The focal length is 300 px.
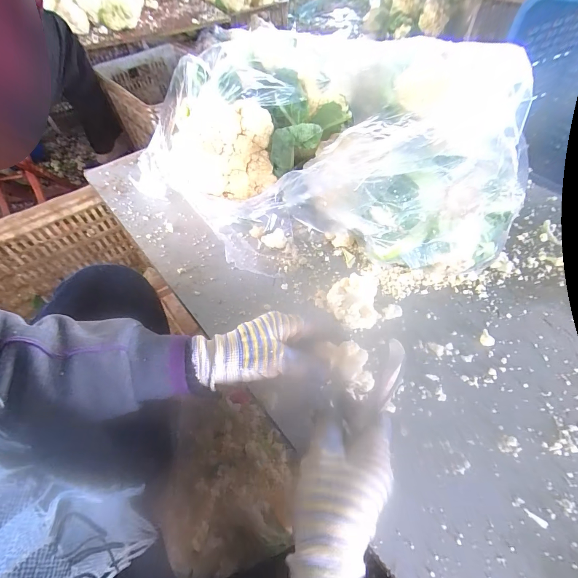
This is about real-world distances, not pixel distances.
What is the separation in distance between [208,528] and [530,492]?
0.428 metres

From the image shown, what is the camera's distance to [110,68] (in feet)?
3.697

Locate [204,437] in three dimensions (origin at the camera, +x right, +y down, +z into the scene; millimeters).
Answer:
(-152, 268, 547)

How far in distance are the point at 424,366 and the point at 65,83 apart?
4.502 ft

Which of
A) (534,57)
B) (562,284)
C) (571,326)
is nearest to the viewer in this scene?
(571,326)

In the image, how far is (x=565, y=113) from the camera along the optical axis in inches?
30.59

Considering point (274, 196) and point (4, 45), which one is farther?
point (4, 45)

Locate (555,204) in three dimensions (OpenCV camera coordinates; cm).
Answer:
(43.4, -13.8, 49.5)

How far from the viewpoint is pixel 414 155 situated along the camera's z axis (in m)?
0.327

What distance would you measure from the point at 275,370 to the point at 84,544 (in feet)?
0.536

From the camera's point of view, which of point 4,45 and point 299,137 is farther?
point 4,45

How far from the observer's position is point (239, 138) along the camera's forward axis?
434 mm

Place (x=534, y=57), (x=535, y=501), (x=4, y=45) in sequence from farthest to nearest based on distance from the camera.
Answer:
1. (x=4, y=45)
2. (x=534, y=57)
3. (x=535, y=501)

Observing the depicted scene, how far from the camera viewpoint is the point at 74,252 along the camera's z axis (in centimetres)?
71.1

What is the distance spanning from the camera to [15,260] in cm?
65.2

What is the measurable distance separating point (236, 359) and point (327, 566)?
156mm

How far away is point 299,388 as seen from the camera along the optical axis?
1.047 ft

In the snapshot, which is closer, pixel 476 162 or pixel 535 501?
pixel 535 501

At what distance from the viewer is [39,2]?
878mm

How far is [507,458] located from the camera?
28.7 centimetres

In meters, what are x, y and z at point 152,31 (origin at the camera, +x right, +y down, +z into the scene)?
(-0.516, -0.971, 1.147)

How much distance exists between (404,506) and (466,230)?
0.285 meters

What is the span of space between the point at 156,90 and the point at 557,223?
58.11 inches
